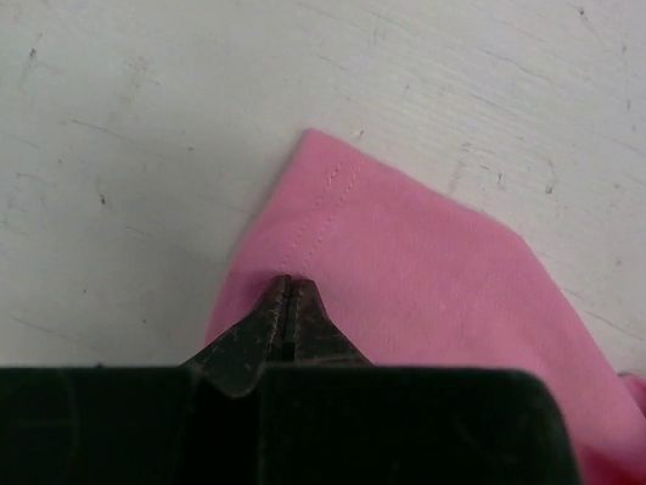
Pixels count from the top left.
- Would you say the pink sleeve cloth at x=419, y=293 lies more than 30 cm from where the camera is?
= No.
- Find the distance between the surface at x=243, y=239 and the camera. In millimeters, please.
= 151
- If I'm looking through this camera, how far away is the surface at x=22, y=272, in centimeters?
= 14.5
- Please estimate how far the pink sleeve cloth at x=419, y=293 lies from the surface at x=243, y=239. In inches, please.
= 2.3
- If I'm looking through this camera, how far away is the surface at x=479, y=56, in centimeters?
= 15.7
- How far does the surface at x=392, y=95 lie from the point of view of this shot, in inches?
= 6.1
